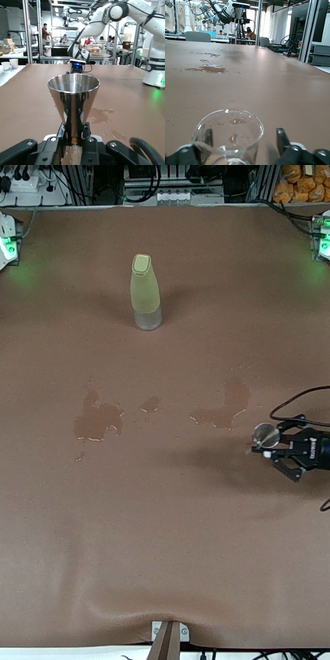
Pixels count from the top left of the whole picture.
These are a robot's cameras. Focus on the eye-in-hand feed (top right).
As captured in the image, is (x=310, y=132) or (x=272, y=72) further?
(x=272, y=72)

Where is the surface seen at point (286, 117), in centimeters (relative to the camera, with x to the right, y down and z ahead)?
(6.9, 6.2, 23.2)

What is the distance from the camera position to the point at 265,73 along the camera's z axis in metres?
0.492

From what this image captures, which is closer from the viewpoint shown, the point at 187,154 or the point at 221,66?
the point at 187,154

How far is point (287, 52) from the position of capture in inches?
41.16

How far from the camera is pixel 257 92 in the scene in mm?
324

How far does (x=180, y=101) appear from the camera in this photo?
0.258m

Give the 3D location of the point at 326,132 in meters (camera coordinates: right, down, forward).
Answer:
(0.124, 0.078, 0.200)

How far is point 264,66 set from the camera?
616mm

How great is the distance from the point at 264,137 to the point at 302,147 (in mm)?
50

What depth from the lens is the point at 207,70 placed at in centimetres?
47.5

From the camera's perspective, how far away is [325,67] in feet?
2.569

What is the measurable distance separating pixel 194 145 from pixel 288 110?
185mm

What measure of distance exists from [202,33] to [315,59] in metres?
2.176

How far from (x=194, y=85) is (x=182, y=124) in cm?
15.3

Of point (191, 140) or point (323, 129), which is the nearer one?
point (191, 140)

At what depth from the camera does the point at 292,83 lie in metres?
0.404

